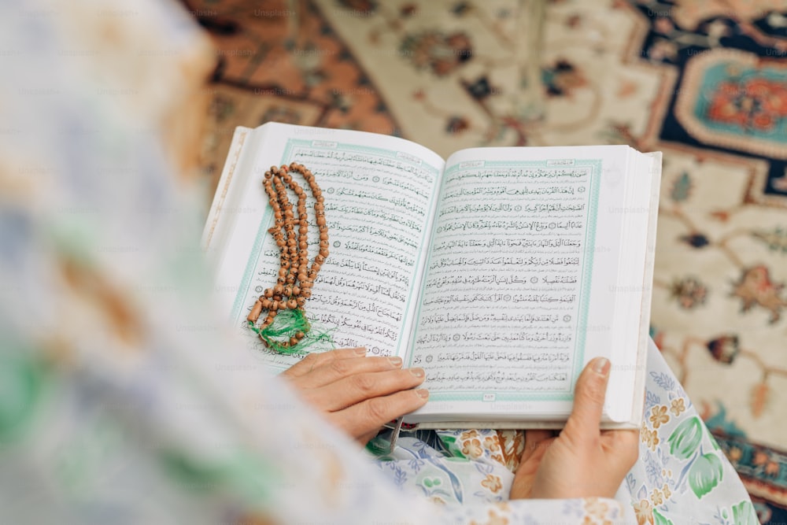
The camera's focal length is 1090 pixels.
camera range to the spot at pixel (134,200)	504 mm
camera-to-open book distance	851 mm
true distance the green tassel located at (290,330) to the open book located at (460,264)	142 mm
